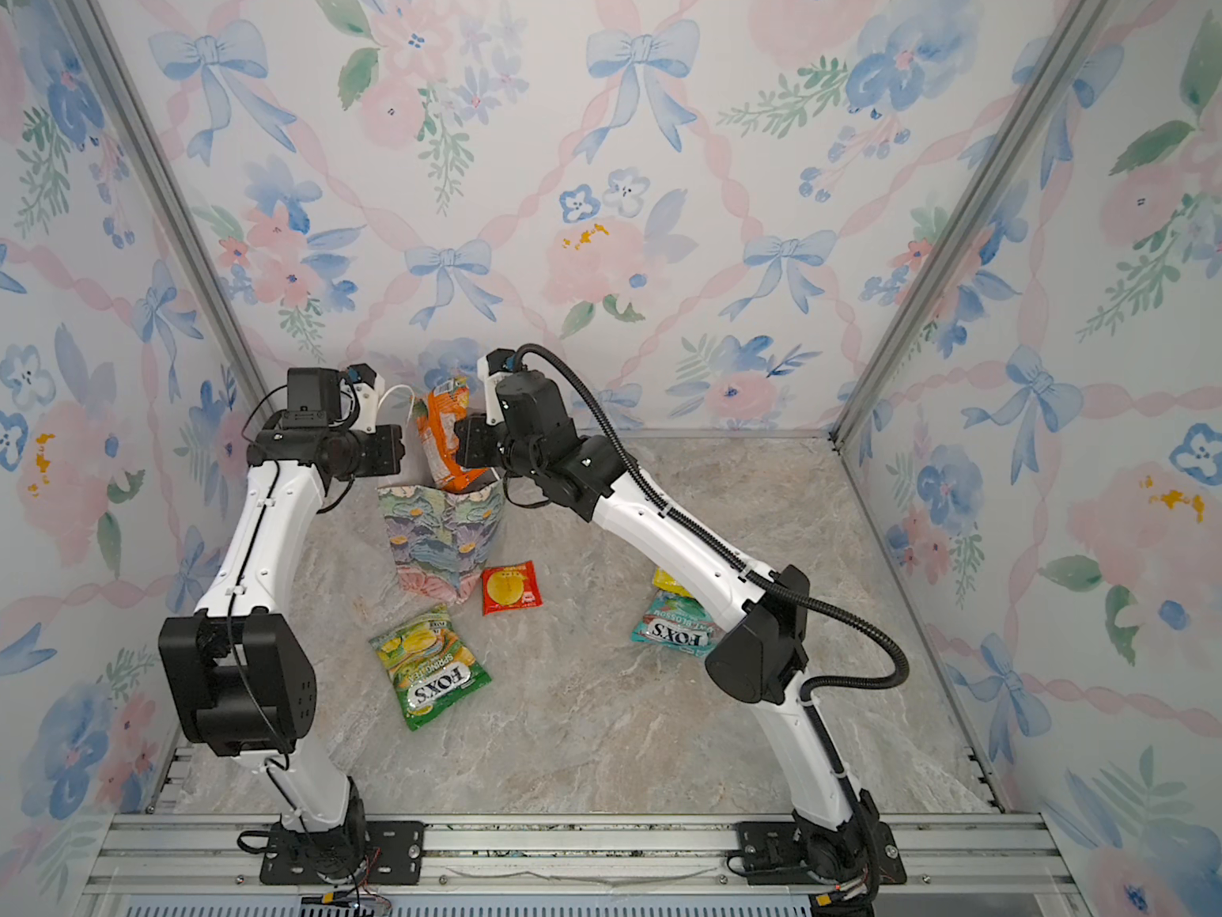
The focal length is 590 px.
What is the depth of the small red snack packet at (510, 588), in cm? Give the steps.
Edges: (481, 593), (539, 583)
Real span ≈ 10.1 cm
Apparent span = √((539 − 481)² + (593 − 583)²) = 59 px
Depth = focal length × real span / apparent span = 590 × 10.1 / 59 = 101.0 cm
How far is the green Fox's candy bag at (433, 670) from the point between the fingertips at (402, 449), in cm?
33.2
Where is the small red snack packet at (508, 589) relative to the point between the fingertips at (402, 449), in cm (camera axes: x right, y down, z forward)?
15.3, 22.4, 11.5
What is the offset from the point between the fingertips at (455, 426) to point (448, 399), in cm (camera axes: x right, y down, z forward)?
-1.0, -3.8, 0.3
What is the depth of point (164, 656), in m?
0.45
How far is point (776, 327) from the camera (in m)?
1.08
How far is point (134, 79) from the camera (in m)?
0.78
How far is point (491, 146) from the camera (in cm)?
85.4
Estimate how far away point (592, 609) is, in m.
0.98
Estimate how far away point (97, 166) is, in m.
0.76
